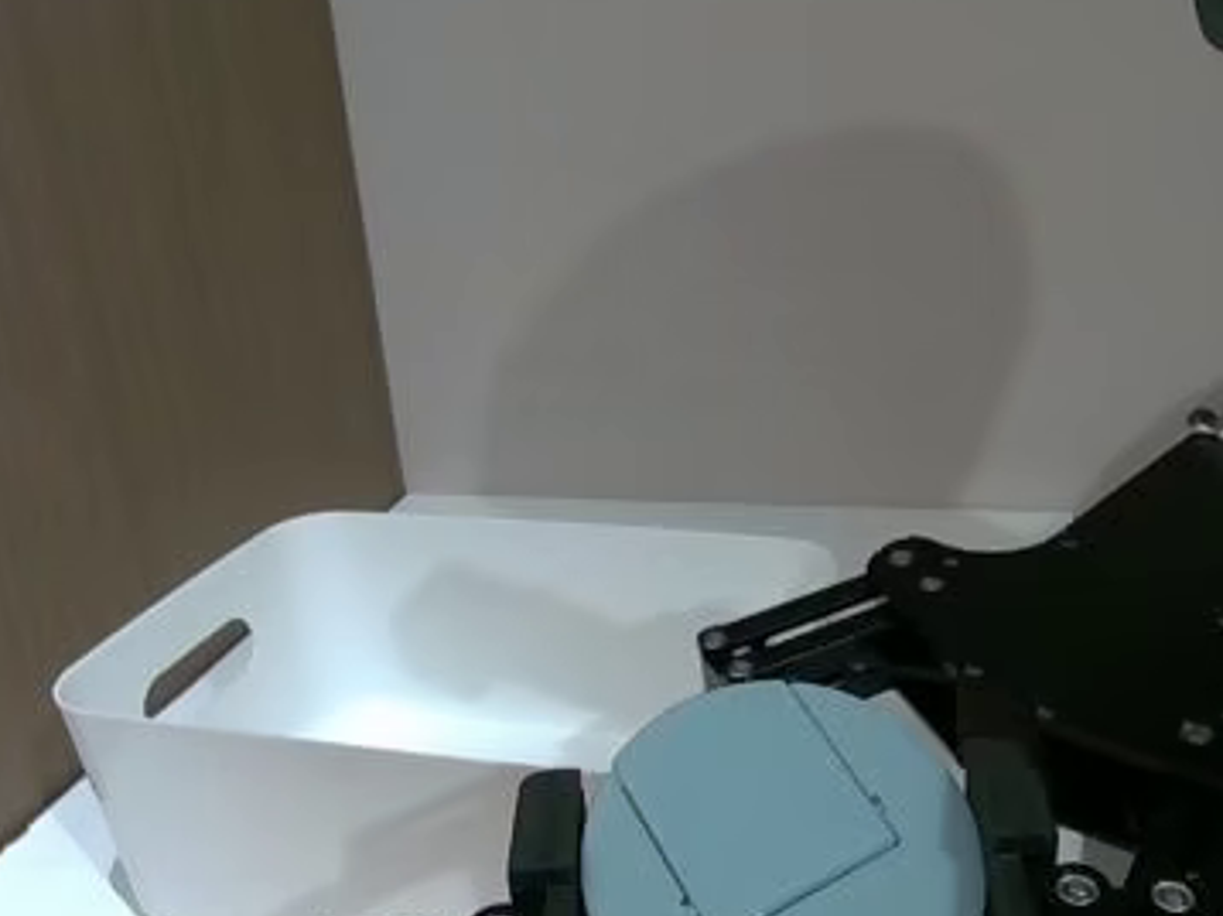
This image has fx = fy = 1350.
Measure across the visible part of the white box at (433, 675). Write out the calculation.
Actual size ≈ 25.9 cm
Opposite edges: (132, 891), (635, 531)
Size in the image = √((635 − 132)² + (891 − 531)²) = 619 px
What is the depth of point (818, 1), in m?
0.82
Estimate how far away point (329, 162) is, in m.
0.90
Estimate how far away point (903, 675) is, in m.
0.25
